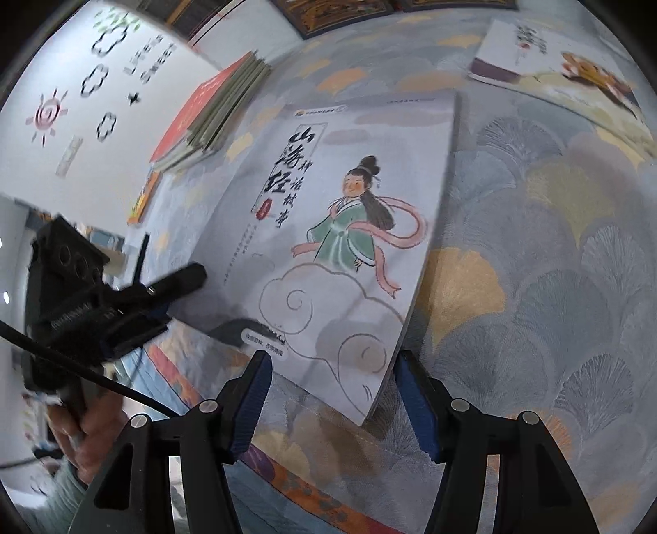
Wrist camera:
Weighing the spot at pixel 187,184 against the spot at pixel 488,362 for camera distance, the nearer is the spot at pixel 488,362.
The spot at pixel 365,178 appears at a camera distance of 14.8 cm.
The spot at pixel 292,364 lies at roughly 14.7 cm from the camera.
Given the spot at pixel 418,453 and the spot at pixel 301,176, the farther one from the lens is the spot at pixel 301,176.
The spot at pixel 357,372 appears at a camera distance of 12.5 cm.
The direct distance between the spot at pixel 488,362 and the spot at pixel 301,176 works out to 17.5 cm.
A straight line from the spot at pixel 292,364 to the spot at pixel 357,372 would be 4.3 cm long.
